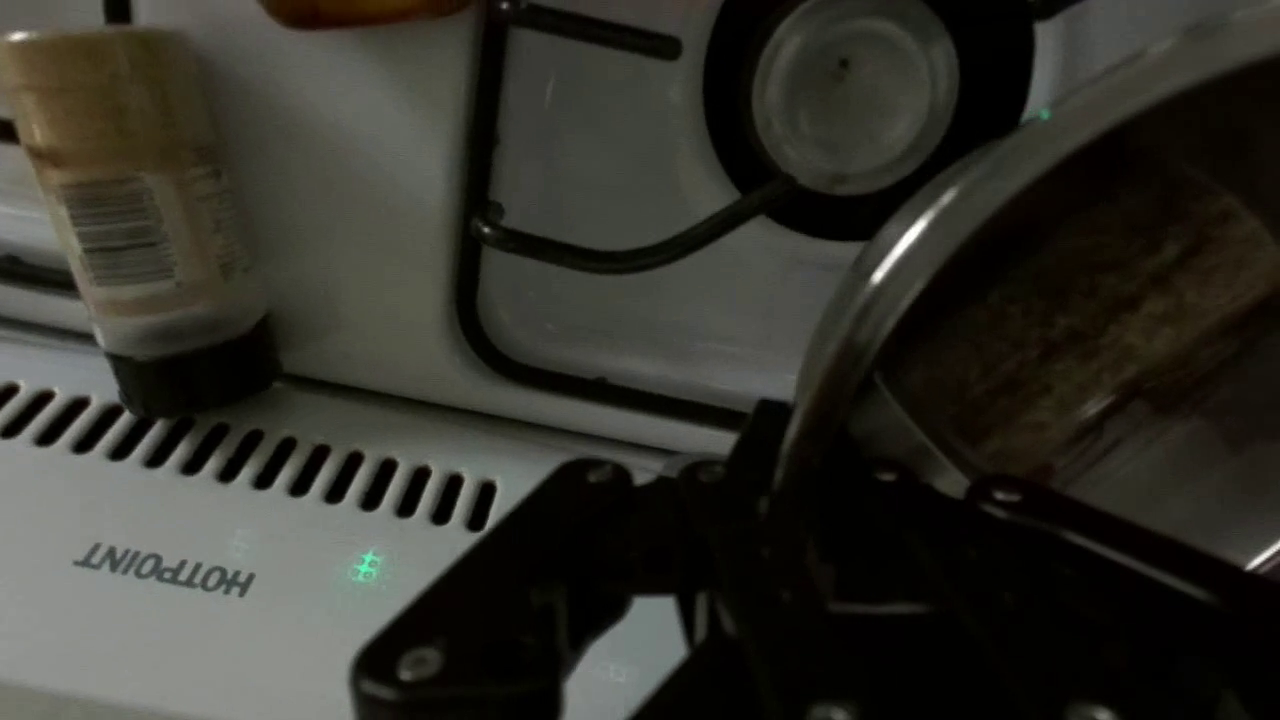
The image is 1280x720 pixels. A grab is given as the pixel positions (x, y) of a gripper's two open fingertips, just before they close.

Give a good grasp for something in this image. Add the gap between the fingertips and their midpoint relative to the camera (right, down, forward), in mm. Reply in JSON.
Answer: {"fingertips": [[631, 192], [641, 287]], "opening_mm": 30, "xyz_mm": [-3, -38, 229]}

